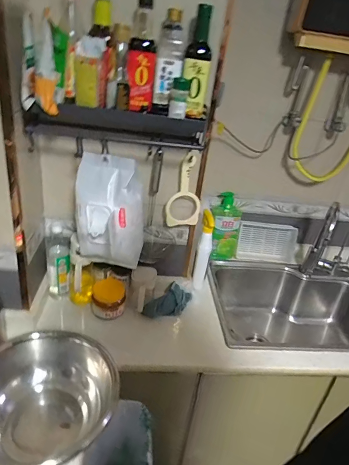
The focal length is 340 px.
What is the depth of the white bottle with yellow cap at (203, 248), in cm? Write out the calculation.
Opposite edges: (210, 210), (196, 289)
Physical span ≈ 25.2 cm
Apparent span = √((210 − 196)² + (289 − 210)²) = 80 px
Distance from the camera = focal length × physical span ÷ apparent span = 340 × 25.2 ÷ 80 = 107.1 cm
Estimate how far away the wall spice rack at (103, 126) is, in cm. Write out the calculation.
Opposite edges: (22, 116), (204, 134)
Physical span ≈ 40.3 cm
Apparent span = √((204 − 22)² + (134 − 116)²) = 183 px
Distance from the camera = focal length × physical span ÷ apparent span = 340 × 40.3 ÷ 183 = 74.9 cm
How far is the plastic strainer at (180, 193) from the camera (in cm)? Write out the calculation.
Opposite edges: (189, 152), (189, 226)
Physical span ≈ 19.7 cm
Apparent span = 226 − 152 = 74 px
Distance from the camera = focal length × physical span ÷ apparent span = 340 × 19.7 ÷ 74 = 90.5 cm
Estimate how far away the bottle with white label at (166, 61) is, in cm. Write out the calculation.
Opposite edges: (175, 8), (163, 114)
Physical span ≈ 22.6 cm
Apparent span = √((175 − 163)² + (114 − 8)²) = 107 px
Distance from the camera = focal length × physical span ÷ apparent span = 340 × 22.6 ÷ 107 = 71.8 cm
